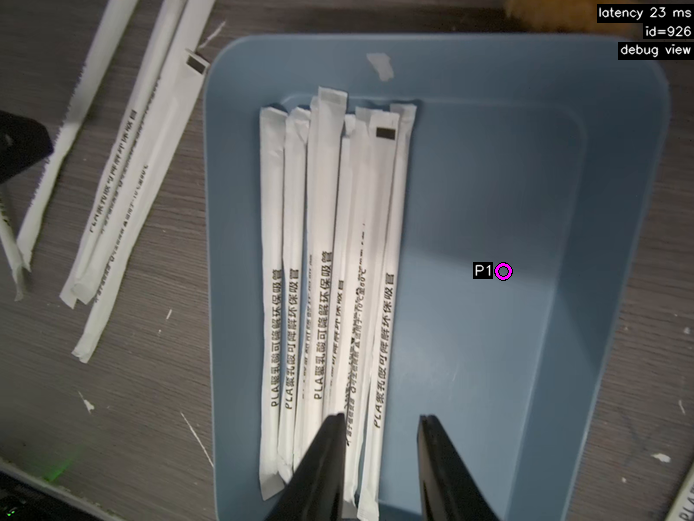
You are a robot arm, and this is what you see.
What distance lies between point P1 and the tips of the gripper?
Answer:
94 millimeters
